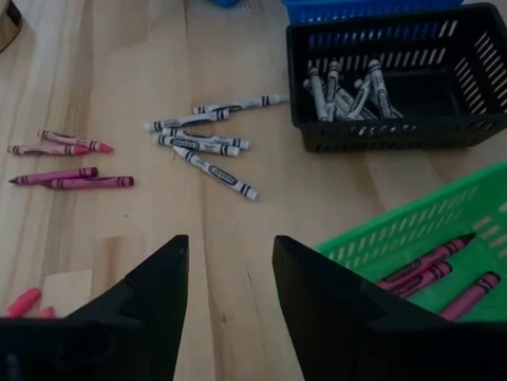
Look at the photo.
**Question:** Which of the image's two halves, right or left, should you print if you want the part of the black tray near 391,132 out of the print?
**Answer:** left

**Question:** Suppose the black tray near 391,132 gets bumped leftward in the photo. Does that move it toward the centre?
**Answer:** yes

